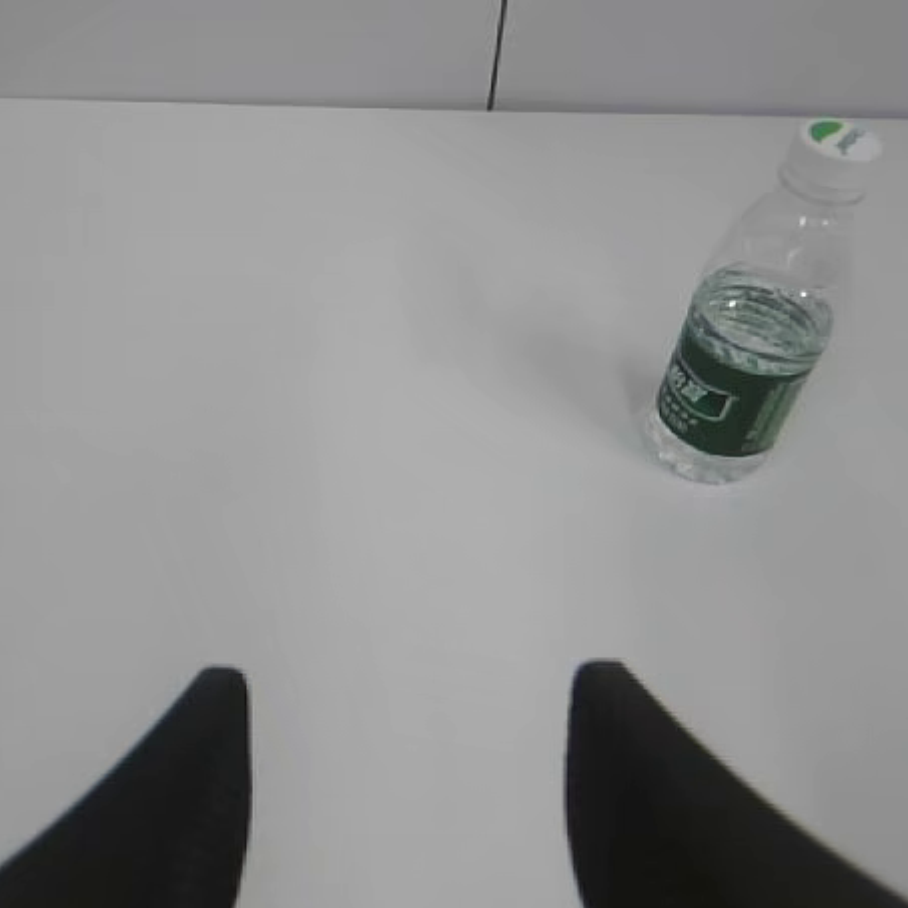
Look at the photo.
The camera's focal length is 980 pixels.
[request] distance from fingertips to the bottle at x=740, y=373 in metres?
[reply] ~0.354m
